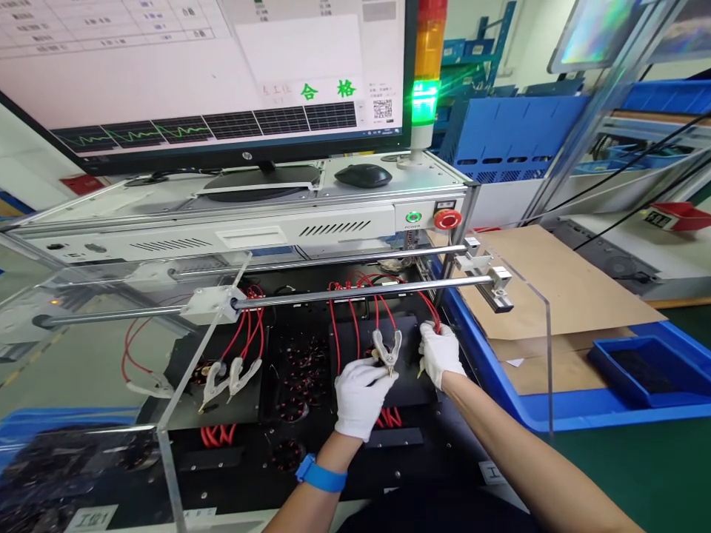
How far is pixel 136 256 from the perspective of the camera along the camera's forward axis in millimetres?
388

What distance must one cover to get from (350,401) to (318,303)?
38.1cm

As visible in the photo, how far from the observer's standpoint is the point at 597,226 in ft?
2.311

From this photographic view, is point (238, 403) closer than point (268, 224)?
No

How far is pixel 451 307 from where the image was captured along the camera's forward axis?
560 millimetres

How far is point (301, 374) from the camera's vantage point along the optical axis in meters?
0.480

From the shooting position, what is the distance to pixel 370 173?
35.0 centimetres

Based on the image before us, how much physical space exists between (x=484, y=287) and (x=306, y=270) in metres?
0.616

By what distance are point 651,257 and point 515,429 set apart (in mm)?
698

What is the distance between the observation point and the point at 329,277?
791 millimetres

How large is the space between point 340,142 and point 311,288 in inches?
21.22

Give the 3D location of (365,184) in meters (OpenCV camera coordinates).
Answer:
(0.017, -0.167, 0.361)

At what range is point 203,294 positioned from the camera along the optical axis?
1.027 feet

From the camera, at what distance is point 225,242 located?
0.366 metres

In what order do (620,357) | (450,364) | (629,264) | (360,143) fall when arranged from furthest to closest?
(629,264), (620,357), (360,143), (450,364)

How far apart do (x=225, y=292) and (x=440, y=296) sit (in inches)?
18.53

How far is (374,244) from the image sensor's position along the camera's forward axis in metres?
0.961

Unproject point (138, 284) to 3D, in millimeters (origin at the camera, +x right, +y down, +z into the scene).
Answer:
(-326, 36, 375)

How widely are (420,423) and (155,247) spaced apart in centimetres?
58.2

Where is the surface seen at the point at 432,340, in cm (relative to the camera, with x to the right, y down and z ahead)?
(12.4, 15.9, 36.1)

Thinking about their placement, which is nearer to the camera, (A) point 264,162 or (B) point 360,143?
(B) point 360,143

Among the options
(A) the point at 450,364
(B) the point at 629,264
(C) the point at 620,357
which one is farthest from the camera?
(B) the point at 629,264
